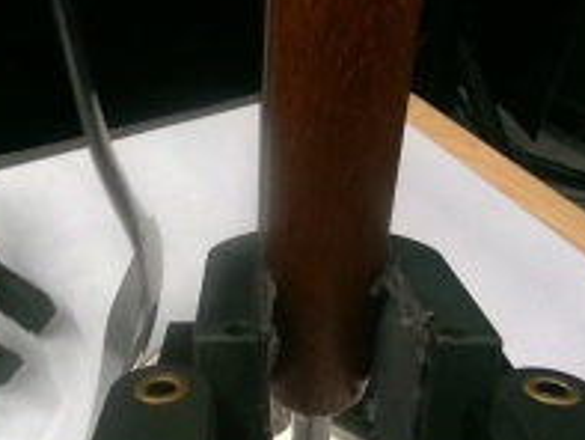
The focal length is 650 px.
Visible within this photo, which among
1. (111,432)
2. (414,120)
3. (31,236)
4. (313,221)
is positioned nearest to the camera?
(111,432)

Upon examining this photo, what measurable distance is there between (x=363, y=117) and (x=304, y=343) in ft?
0.114

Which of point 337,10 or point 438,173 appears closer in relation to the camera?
point 337,10

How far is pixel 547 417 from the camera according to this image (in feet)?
0.221

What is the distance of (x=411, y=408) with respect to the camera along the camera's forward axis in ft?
0.259

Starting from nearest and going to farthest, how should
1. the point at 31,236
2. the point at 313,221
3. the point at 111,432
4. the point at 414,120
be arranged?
the point at 111,432 → the point at 313,221 → the point at 31,236 → the point at 414,120

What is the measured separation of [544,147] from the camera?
1.725 metres

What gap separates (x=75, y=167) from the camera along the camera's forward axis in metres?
0.471

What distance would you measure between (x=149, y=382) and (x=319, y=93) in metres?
0.040

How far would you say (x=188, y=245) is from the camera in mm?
411

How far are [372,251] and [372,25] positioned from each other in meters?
0.030

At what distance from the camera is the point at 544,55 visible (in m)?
1.336

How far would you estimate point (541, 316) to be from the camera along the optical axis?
1.250 feet

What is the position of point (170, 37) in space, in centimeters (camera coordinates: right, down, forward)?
(-25.8, -38.3, 136.8)

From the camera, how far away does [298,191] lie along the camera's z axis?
0.085 metres

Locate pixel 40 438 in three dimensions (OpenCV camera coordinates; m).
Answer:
(-0.122, 0.106, 0.298)

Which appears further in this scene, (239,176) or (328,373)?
(239,176)

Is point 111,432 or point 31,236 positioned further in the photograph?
point 31,236

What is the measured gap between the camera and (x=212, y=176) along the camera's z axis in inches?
18.51

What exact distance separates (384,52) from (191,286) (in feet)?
1.045

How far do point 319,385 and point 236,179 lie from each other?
37.8 cm

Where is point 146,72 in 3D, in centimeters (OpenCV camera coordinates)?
(-31.4, -31.4, 138.5)

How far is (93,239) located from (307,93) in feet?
1.175
